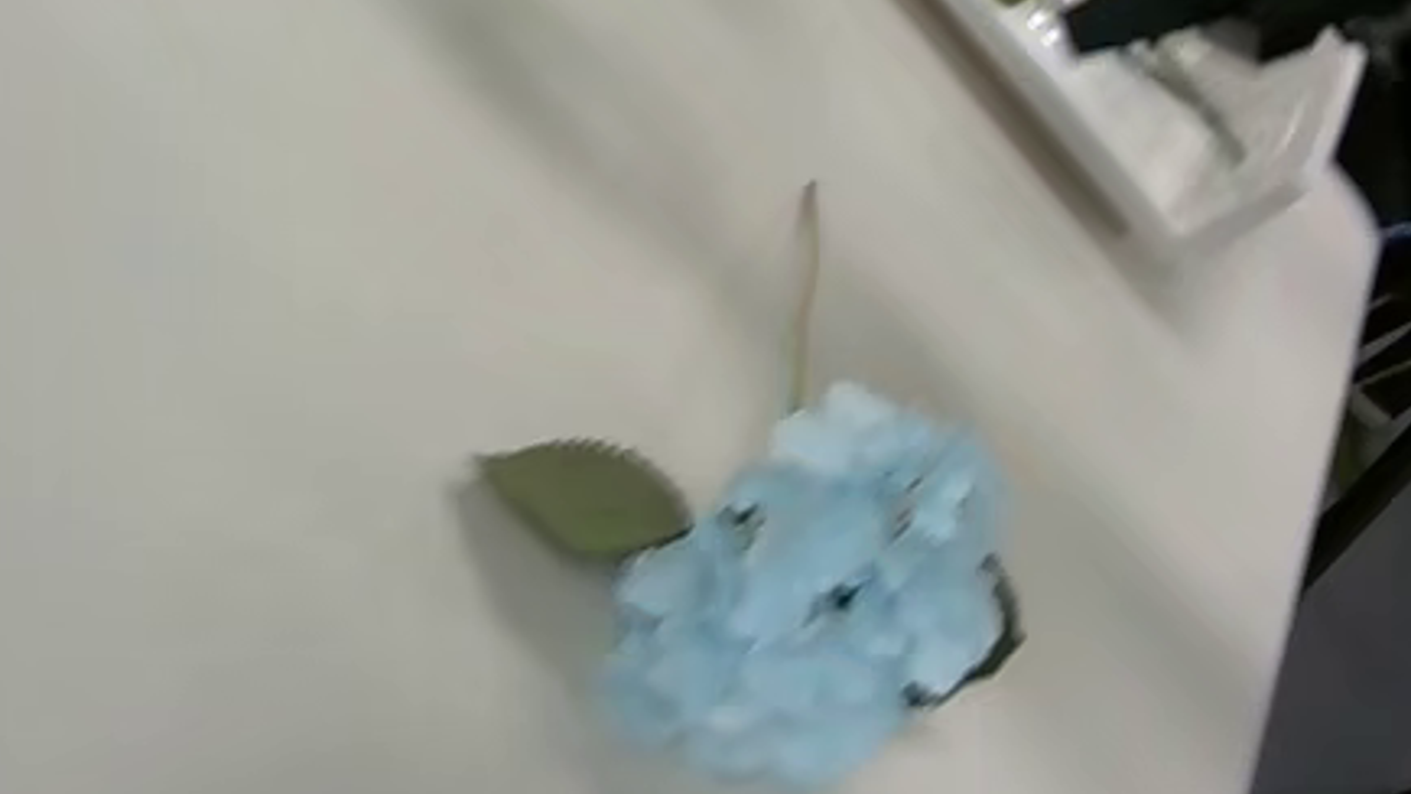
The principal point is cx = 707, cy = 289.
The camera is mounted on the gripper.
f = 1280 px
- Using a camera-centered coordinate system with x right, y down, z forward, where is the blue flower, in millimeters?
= (49, 85, 412)
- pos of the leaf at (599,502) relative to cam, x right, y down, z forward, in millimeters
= (-40, 79, 473)
